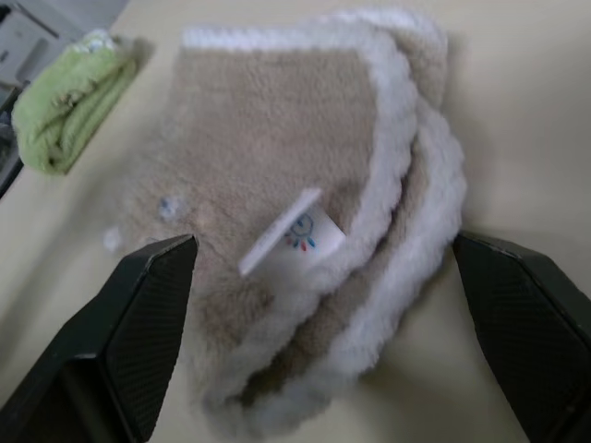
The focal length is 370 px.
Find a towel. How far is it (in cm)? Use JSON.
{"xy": [68, 101], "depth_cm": 35.6}
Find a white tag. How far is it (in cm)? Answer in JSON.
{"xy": [305, 235], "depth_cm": 10.1}
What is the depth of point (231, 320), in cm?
10.4
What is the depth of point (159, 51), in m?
0.34
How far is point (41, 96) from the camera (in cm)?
37.8
